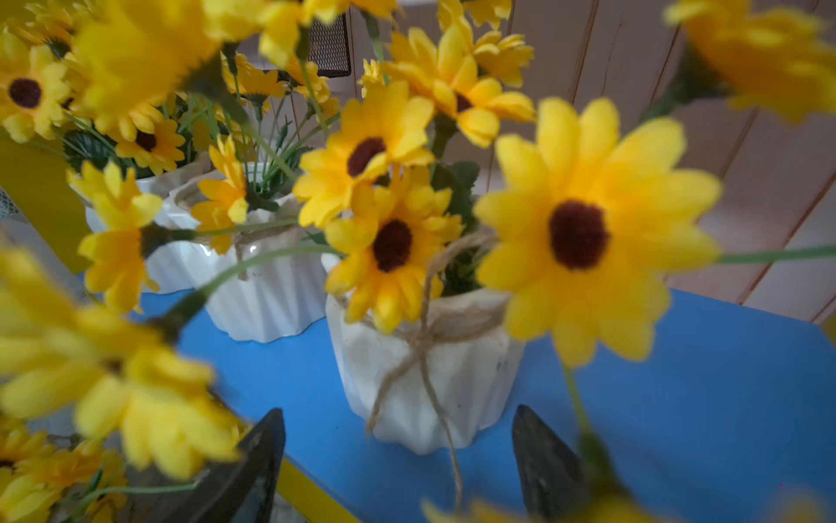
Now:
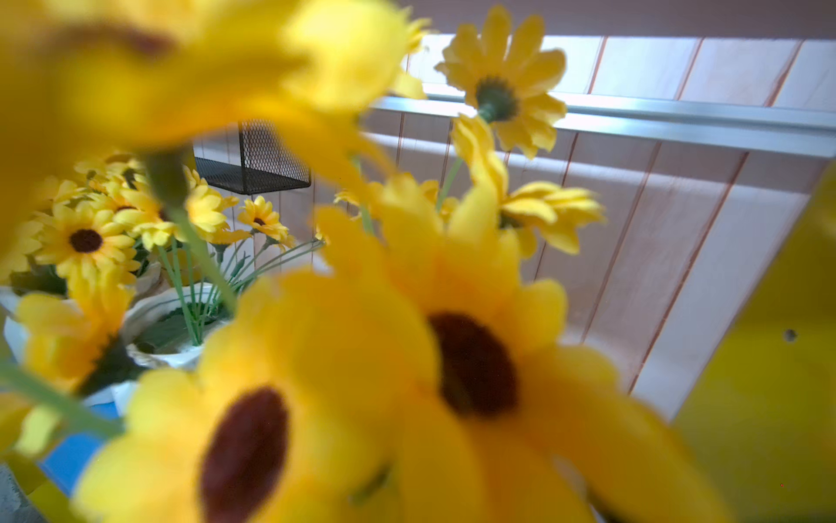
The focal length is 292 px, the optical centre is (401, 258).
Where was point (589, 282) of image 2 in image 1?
[714, 134]
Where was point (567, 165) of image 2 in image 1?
out of view
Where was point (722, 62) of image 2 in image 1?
out of view
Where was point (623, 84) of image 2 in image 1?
out of view
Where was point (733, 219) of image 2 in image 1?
out of view
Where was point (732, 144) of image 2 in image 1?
out of view
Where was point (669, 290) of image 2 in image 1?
out of view
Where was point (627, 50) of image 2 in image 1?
out of view
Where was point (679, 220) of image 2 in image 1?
out of view
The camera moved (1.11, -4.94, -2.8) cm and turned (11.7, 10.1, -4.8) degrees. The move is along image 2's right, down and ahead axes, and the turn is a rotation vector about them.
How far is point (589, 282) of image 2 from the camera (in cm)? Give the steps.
Match in image 1: (714, 134)
Lens distortion: small, but non-square pixels can throw off triangulation
Depth by eye ≈ 35.8 cm
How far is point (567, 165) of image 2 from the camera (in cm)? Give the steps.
Match in image 1: out of view, so can't triangulate
Depth by eye ≈ 33.9 cm
